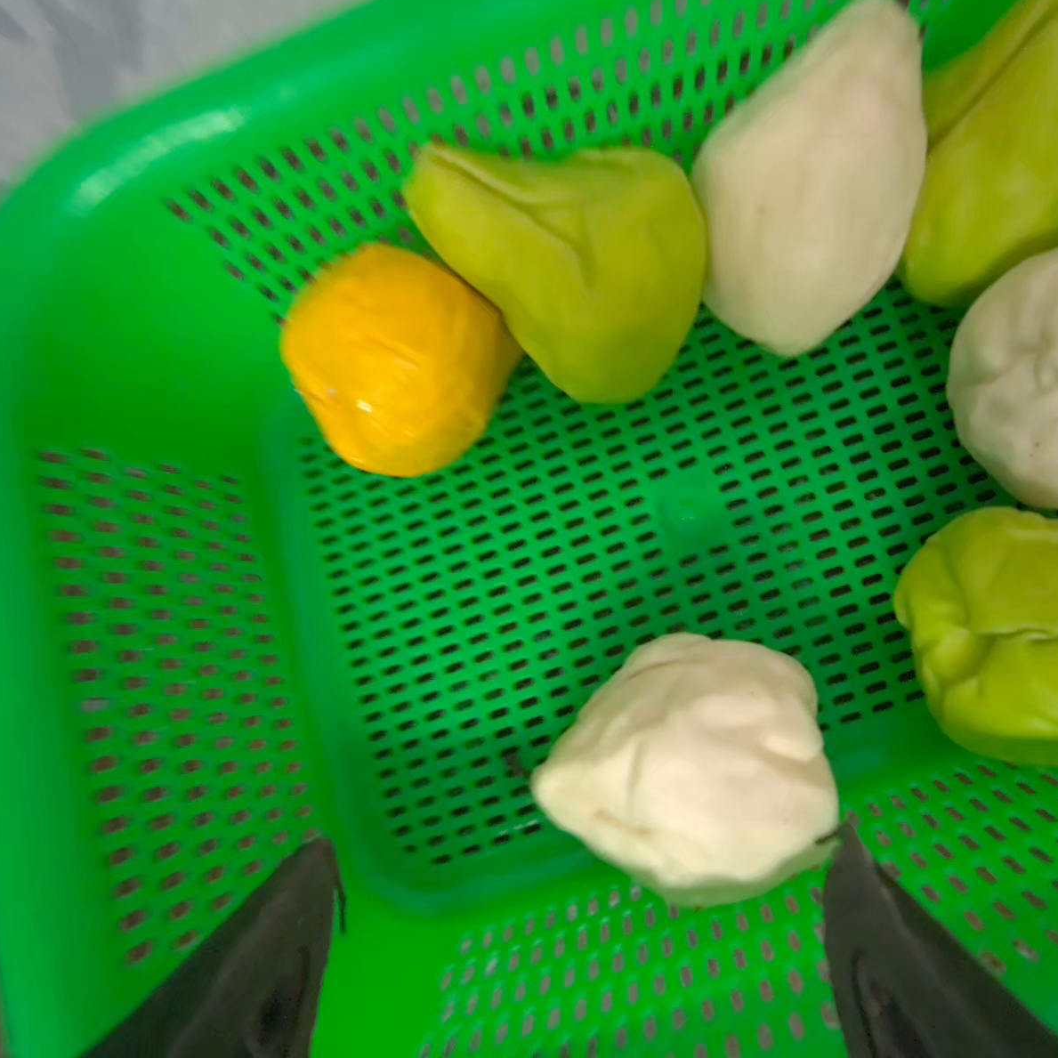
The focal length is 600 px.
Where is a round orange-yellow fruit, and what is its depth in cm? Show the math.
Location: (400, 351)
Opposite edges: (307, 288), (480, 434)
Apparent size = √((480 - 307)² + (434 - 288)²) = 226 px
Actual size ≈ 6.6 cm
Depth = focal length × actual size / apparent size = 600 × 6.6 / 226 = 17.5 cm
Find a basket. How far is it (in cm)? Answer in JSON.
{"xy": [258, 644], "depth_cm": 20.7}
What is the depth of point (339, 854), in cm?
20.7
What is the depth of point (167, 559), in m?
0.19
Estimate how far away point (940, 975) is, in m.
0.07
